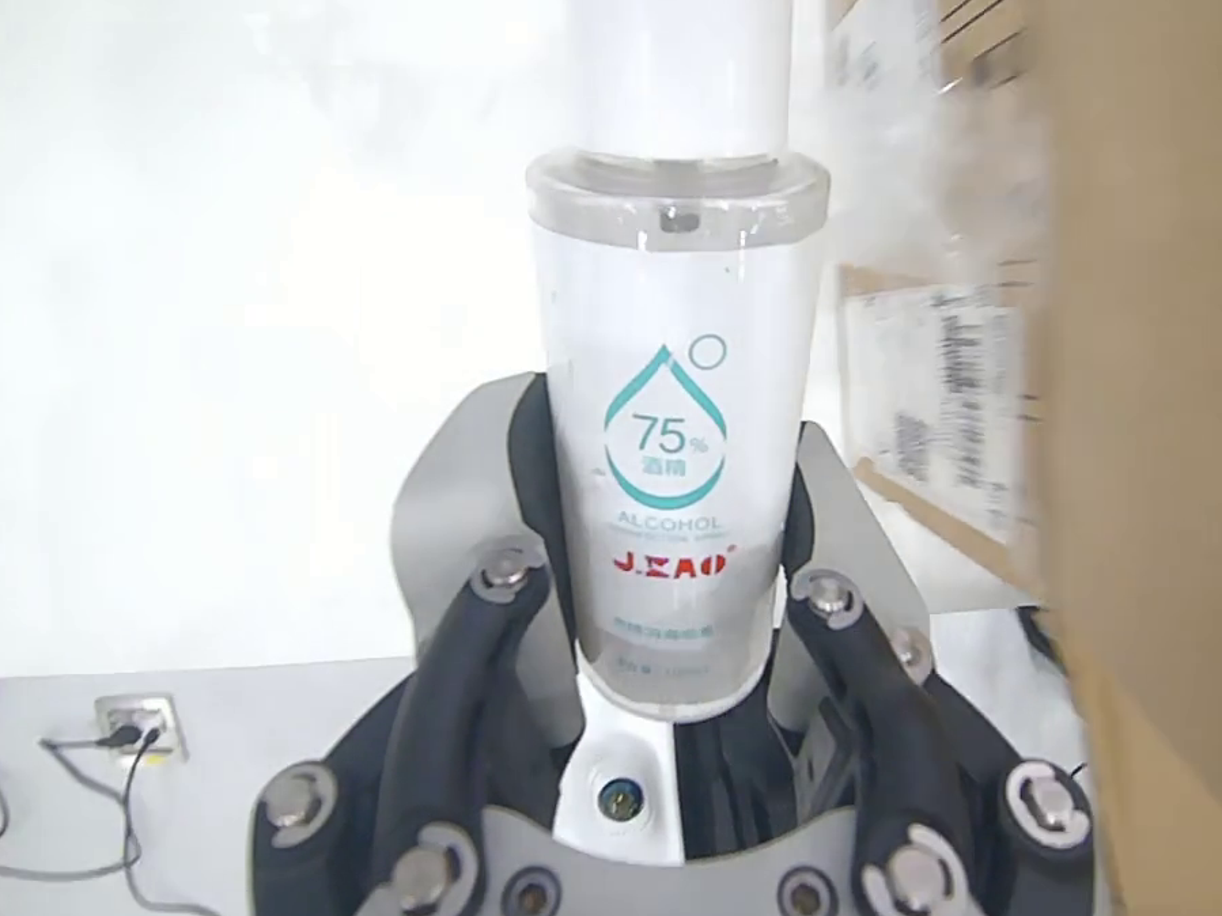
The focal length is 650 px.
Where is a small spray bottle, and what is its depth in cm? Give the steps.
Pixel: (680, 248)
Edge pixels: (533, 219), (824, 219)
Apparent size = 824 - 533 = 291 px
Physical size ≈ 3.8 cm
Distance = focal length × physical size / apparent size = 650 × 3.8 / 291 = 8.5 cm
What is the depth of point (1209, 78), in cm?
10.6
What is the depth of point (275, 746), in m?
0.98
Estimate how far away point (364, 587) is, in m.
0.33
